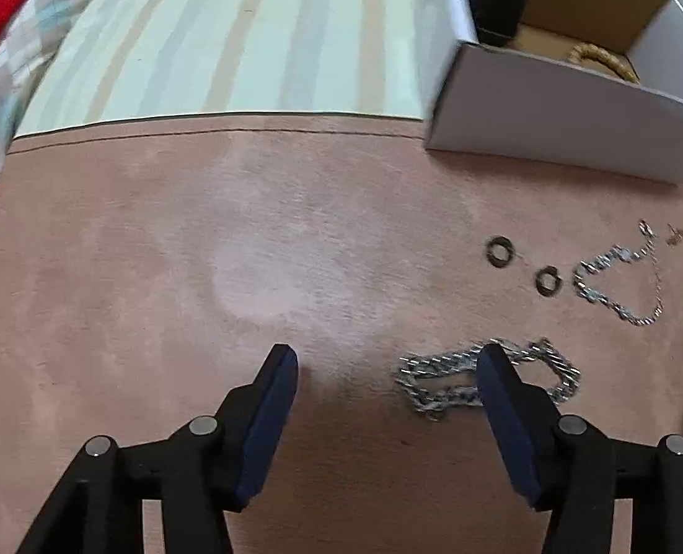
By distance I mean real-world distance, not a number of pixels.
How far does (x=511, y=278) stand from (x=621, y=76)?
18.7cm

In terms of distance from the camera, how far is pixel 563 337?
0.486 ft

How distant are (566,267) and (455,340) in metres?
0.07

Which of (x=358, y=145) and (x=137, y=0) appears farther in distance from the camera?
(x=137, y=0)

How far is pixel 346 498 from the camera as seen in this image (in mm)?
134

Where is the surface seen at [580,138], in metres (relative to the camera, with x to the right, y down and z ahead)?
(0.109, -0.063, 0.141)

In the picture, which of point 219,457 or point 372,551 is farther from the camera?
point 372,551

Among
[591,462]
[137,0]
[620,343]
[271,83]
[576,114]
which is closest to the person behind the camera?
[591,462]

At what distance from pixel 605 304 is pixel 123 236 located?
0.761 ft

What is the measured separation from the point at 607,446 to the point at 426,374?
0.09 meters

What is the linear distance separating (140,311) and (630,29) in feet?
1.13

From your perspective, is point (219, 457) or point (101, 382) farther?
point (101, 382)

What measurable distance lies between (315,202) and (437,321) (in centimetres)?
7.2

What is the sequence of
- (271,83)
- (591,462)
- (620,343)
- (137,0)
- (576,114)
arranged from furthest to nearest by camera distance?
(137,0), (271,83), (620,343), (576,114), (591,462)

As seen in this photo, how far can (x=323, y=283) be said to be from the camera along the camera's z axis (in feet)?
0.51

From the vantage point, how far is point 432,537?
12.9 cm

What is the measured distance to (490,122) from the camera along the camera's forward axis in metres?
0.14

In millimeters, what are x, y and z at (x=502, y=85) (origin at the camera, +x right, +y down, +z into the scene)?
(57, -69, 116)

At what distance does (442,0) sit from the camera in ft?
0.39

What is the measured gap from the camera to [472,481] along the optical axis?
13.5cm

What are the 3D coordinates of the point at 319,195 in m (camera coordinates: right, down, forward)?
(-0.010, -0.035, 0.162)

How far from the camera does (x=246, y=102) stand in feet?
0.57

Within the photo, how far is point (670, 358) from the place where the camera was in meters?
0.14
